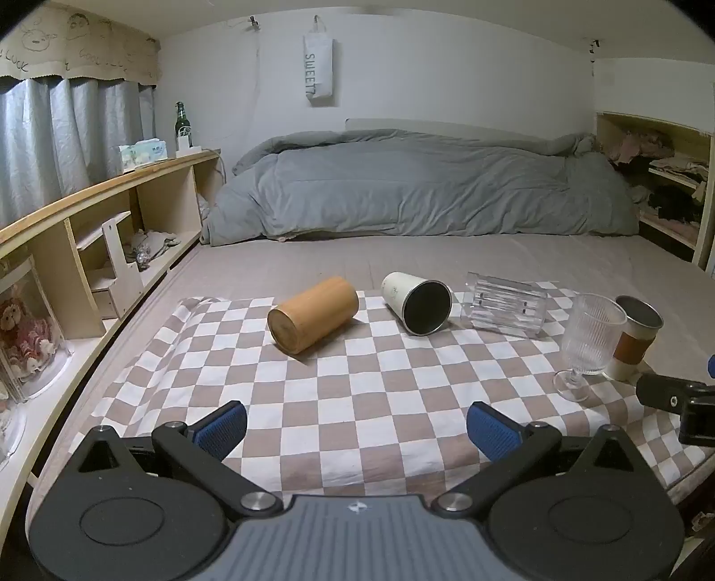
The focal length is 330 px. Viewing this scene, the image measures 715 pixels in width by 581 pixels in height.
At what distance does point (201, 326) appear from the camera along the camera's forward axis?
51.0 centimetres

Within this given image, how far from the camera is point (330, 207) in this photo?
3.447 ft

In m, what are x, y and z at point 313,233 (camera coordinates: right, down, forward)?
(-0.148, -0.312, 1.093)

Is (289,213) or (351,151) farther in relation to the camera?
(351,151)

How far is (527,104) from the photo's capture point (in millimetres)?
1227

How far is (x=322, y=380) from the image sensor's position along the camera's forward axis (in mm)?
409

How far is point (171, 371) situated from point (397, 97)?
1400mm

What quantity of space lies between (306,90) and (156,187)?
0.702m

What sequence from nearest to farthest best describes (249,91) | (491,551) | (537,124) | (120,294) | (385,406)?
(491,551), (385,406), (120,294), (249,91), (537,124)

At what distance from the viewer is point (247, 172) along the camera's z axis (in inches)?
41.73

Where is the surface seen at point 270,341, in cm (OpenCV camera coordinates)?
(-12.6, 2.3, 47.6)

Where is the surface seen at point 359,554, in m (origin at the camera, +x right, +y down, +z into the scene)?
(0.000, 0.039, 0.047)

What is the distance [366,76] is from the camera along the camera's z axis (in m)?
1.143

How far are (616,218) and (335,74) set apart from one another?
139.2 centimetres

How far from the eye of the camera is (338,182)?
1.070 m

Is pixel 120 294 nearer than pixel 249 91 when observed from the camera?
Yes

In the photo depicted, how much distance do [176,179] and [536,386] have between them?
1.230 metres

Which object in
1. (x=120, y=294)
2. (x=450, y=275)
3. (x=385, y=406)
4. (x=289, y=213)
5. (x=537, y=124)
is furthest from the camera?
(x=537, y=124)

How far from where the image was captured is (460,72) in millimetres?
1146

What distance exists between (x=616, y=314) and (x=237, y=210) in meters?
1.053

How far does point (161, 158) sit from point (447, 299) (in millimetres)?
1026

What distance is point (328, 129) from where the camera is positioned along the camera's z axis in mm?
1266

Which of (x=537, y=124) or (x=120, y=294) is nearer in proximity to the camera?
(x=120, y=294)
